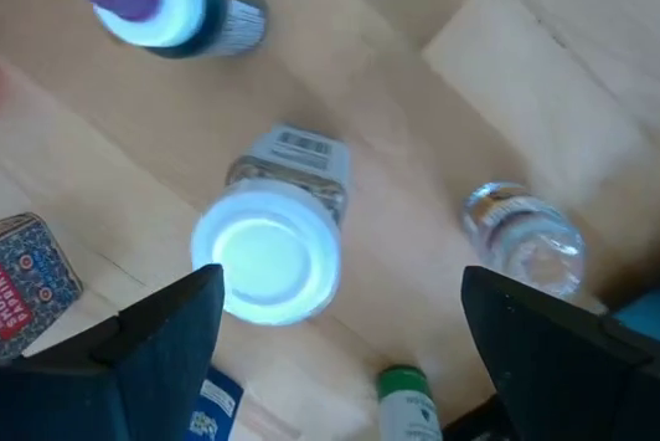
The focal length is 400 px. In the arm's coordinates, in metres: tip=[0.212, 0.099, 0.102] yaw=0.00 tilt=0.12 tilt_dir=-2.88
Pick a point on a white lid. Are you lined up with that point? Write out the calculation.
White lid: at (266, 234)
Going straight down, the gripper lands at: (355, 167)
Error right in the picture ≈ -0.024 m
Error up in the picture ≈ 0.009 m, ignoring height (the point only appears below the landing spot because of the viewpoint)
Picture right, in the arm's axes = (cos(yaw), sin(yaw)) = (cos(0.00), sin(0.00)) = (1.000, 0.000)
Picture up, in the arm's axes = (-sin(yaw), cos(yaw)) = (0.000, 1.000)
Move = error right × picture right + error up × picture up = -0.024 × (1.000, 0.000) + 0.009 × (0.000, 1.000) = (-0.024, 0.009) m
New position = tip + move = (0.212, 0.099) + (-0.024, 0.009) = (0.188, 0.108) m
Length of the move = √((-0.024)² + 0.009²) = 0.026 m
Lined up (within 0.02 m)? 0.026 ≥ 0.02, so no
